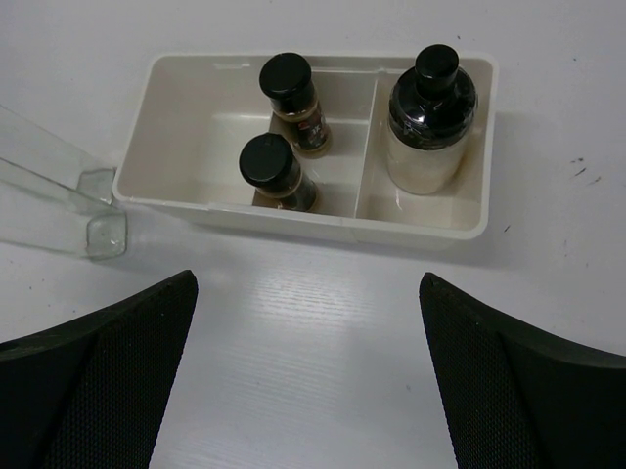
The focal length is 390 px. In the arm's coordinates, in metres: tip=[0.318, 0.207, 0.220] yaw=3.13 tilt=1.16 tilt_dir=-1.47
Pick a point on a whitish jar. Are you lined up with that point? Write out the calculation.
Whitish jar: pixel (430, 117)
Spot straight below the gripper: (372, 315)
Offset right in the image ≈ 0.057 m
Offset up in the image ≈ 0.117 m
Image right, in the arm's axes = (cos(yaw), sin(yaw)) = (cos(3.13), sin(3.13)) = (-1.000, 0.012)
Image up, in the arm's axes = (-sin(yaw), cos(yaw)) = (-0.012, -1.000)
Move = offset right × image right + offset up × image up = 0.057 × (-1.000, 0.012) + 0.117 × (-0.012, -1.000) = (-0.058, -0.116) m
Target = tip + move = (0.318, 0.207) + (-0.058, -0.116) = (0.260, 0.091) m
Length of the move = √((-0.058)² + (-0.116)²) = 0.130 m
Lined up (within 0.02 m)? 0.130 ≥ 0.02, so no
